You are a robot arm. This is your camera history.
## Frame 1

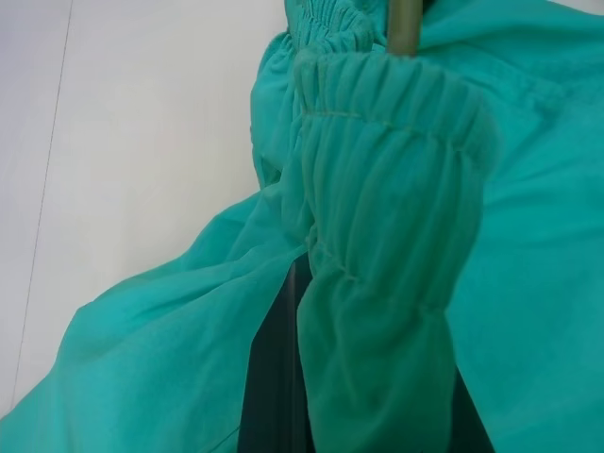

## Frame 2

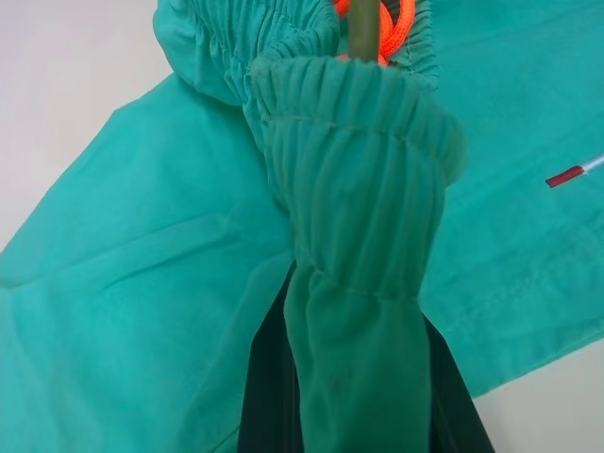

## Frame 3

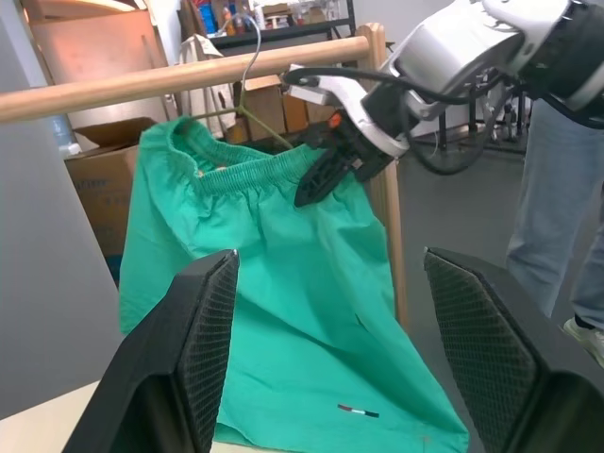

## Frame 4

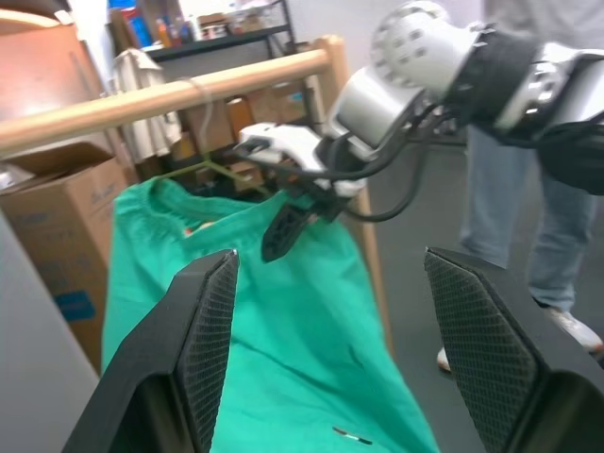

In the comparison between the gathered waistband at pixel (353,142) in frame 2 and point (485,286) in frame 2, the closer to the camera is the gathered waistband at pixel (353,142) in frame 2.
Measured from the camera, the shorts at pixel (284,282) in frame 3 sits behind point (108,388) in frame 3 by 0.315 m.
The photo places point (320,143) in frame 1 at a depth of 0.070 m.
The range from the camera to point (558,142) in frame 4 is 0.269 m.
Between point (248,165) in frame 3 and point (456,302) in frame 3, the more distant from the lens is point (248,165) in frame 3.
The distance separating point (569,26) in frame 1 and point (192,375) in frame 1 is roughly 0.175 m.
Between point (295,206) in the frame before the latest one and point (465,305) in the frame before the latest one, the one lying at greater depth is point (295,206) in the frame before the latest one.
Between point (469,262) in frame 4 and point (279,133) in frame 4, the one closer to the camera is point (469,262) in frame 4.
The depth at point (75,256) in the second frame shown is 0.155 m.
